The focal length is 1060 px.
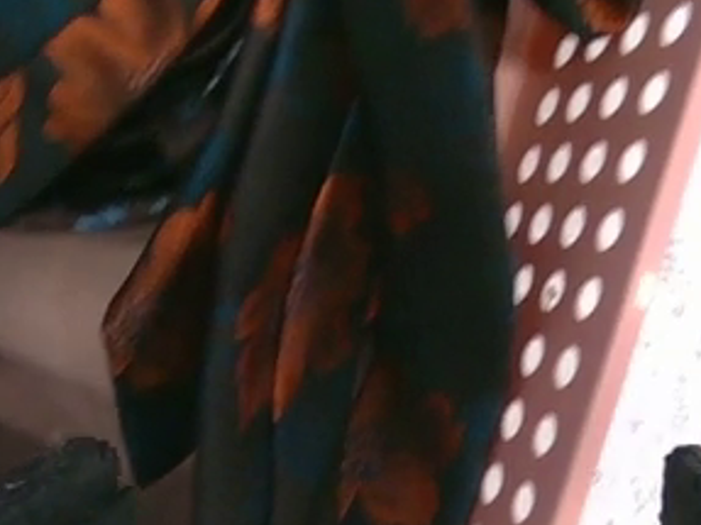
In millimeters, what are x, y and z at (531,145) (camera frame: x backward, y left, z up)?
(-260, -45, 28)

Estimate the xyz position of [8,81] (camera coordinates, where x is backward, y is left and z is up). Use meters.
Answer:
(-0.193, 0.060, 0.031)

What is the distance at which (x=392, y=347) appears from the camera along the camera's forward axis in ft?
0.763

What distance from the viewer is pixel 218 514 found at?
7.72 inches

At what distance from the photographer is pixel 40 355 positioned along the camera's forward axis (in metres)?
0.254

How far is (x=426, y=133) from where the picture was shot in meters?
0.199

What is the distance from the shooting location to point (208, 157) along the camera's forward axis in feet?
0.651

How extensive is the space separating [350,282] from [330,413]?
28 millimetres

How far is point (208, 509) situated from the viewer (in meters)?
0.195

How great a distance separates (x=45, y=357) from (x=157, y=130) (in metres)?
0.076

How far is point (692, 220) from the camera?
301mm

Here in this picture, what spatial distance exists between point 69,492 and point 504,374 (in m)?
0.118

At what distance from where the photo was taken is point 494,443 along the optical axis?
23.0 centimetres

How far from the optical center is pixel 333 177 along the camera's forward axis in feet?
0.687

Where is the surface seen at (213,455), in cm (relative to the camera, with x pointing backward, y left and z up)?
(-19.5, 2.5, -3.6)
